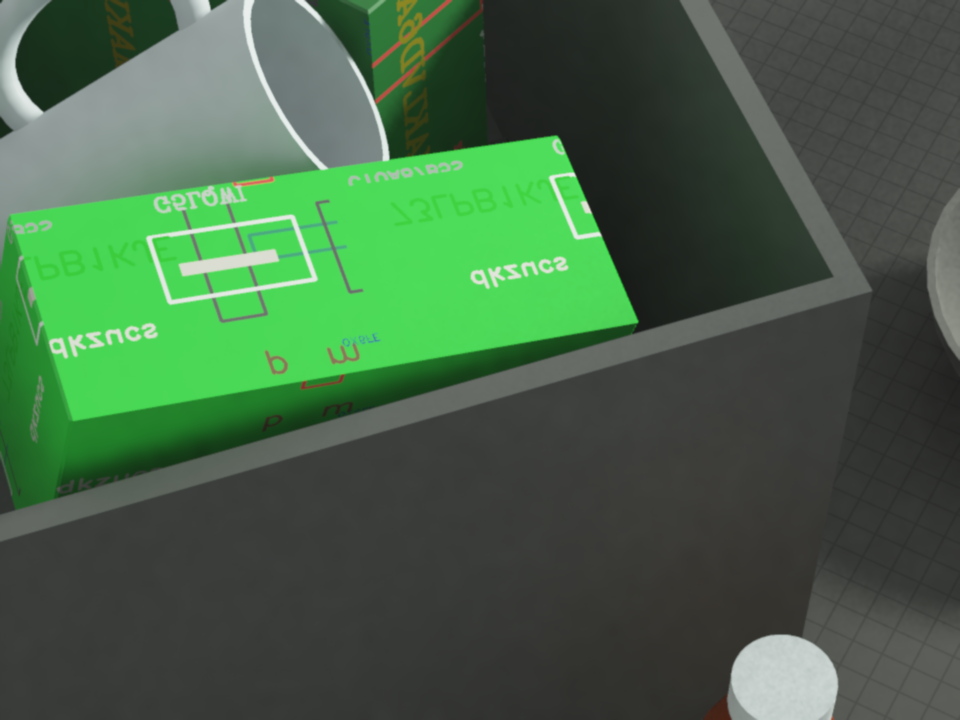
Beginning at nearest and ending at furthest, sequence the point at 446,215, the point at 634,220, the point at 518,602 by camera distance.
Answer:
the point at 446,215 < the point at 518,602 < the point at 634,220

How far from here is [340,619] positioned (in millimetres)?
768

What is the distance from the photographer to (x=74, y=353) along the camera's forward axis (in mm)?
687

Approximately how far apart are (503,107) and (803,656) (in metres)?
0.345

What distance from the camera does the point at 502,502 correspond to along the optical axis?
749 millimetres

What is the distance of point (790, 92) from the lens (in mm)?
1071

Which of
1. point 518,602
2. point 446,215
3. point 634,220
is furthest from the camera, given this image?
point 634,220

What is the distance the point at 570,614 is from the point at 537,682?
0.122 ft

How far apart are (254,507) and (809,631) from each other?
0.280 m

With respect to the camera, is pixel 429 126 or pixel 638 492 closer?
pixel 638 492

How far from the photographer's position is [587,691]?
0.856m

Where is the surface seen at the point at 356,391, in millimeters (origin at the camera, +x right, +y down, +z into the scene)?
(-33, 8, 713)

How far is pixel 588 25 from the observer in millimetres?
895

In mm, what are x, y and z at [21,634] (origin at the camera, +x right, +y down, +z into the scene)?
(-123, 74, 717)

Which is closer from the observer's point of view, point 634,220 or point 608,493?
point 608,493

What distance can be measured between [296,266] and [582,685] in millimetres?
204

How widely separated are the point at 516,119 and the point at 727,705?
1.061 feet

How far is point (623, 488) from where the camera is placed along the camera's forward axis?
766 millimetres

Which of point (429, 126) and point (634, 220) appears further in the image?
point (634, 220)

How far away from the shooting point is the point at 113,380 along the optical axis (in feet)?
2.247

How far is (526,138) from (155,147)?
0.955 ft

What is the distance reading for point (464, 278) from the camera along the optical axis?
2.389 feet

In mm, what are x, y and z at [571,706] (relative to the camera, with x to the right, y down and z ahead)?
(30, 112, 861)
